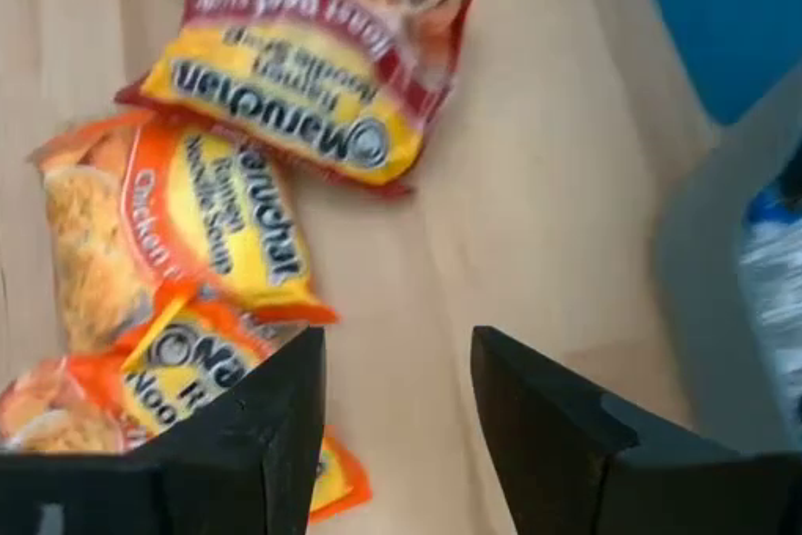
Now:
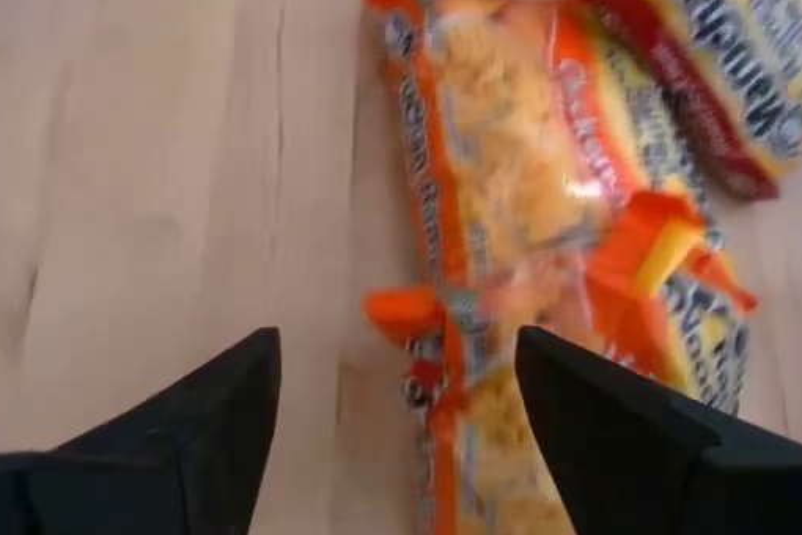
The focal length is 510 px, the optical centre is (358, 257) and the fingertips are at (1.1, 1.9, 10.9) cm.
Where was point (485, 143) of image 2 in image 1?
[71, 266]
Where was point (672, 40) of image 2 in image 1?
[217, 121]
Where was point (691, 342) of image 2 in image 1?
[148, 396]
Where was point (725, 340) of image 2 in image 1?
[198, 381]
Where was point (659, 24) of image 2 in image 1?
[200, 115]
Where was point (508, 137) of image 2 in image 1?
[83, 258]
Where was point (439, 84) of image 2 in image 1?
[54, 224]
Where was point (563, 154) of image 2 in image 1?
[124, 257]
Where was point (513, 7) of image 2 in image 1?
[103, 142]
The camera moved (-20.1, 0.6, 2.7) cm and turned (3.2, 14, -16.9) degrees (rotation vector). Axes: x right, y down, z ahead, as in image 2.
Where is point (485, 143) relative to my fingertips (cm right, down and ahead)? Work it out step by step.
Same point in image 1: (71, 266)
Lens distortion: small
Without the rotation = (71, 266) rotated by (-3.2, -14, 16.9) degrees = (-113, 178)
Shift in x = -113 - 485 = -598 px
Pixels from centre = -113 - 358 = -471 px
Depth = (focal length * move right - pixels from centre * move ahead) / shift = (510 * (-20.1) - (-471) * 2.7) / (-598) = (-10251 - (-1271.7)) / (-598) = -8979.3 / (-598) = 15.0 cm
Right of the camera = (x - centre x) * depth / focal length = (485 - 358) * 15.0 / 510 = 3.7 cm
Down from the camera = (y - centre y) * depth / focal length = (143 - 257) * 15.0 / 510 = -3.4 cm
From the fingertips = (right, down, depth) - fingertips = (3.7, -3.4, 15.0) - (1.1, 1.9, 10.9) = (2.6, -5.3, 4.1) cm
Between the fingers? no
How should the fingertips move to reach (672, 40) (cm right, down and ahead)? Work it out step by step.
Same point in image 1: (217, 121)
Lens distortion: small
Without the rotation = (217, 121) rotated by (-3.2, -14, 16.9) degrees = (123, 83)
Shift in x = 123 - 672 = -549 px
Pixels from centre = 123 - 358 = -235 px
Depth = (focal length * move right - pixels from centre * move ahead) / shift = (510 * (-20.1) - (-235) * 2.7) / (-549) = (-10251 - (-634.5)) / (-549) = -9616.5 / (-549) = 17.5 cm
Right of the camera: about 10.9 cm
Down from the camera: about -7.6 cm
From the fingertips = (right, down, depth) - fingertips = (10.9, -7.6, 17.5) - (1.1, 1.9, 10.9) = (9.8, -9.5, 6.6) cm
Between the fingers? no
